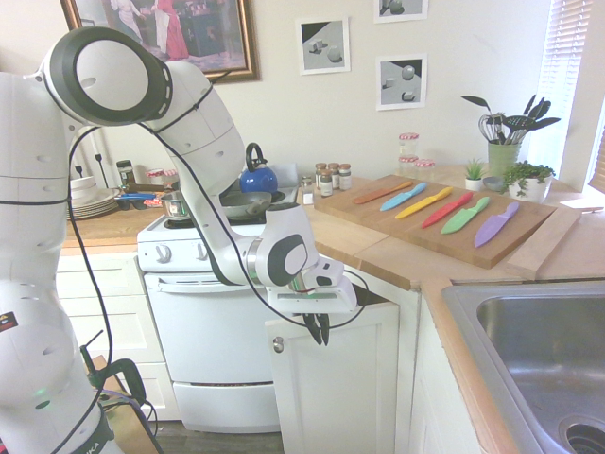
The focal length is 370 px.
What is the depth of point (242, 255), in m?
0.680
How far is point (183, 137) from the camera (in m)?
0.513
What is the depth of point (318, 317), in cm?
82.7
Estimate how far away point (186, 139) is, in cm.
51.4
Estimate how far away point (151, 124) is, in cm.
50.6
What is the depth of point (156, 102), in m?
0.437
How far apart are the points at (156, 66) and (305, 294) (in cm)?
53.3
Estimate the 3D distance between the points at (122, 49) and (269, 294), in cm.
57.2
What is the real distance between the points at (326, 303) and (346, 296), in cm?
5.3
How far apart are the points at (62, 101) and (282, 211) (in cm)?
38.7
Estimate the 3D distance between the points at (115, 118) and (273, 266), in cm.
34.2
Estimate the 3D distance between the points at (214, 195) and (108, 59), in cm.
25.7
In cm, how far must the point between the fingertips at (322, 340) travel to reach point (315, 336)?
2.5
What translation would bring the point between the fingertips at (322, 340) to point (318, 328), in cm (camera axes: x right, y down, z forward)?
-1.1, -2.8, -0.6
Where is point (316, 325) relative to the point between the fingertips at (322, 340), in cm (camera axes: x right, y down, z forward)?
-1.6, -3.7, -1.4
